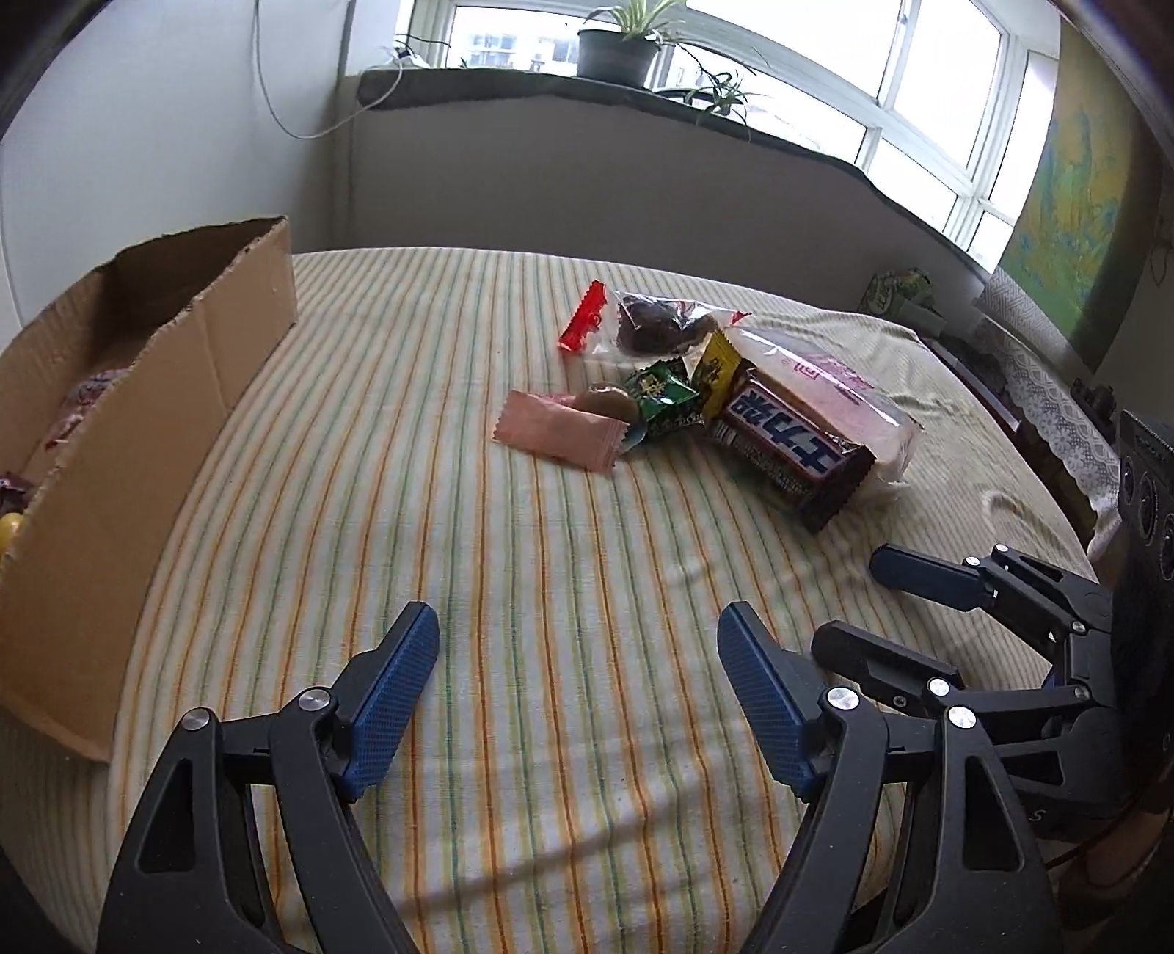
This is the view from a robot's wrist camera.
[INFO] the pink wafer packet at (x=536, y=425) width across: 2.0 centimetres
[INFO] object length the pink wafer packet at (x=536, y=425): 4.8 centimetres
[INFO] sensor-to-pink wafer packet at (x=536, y=425) distance: 17.0 centimetres
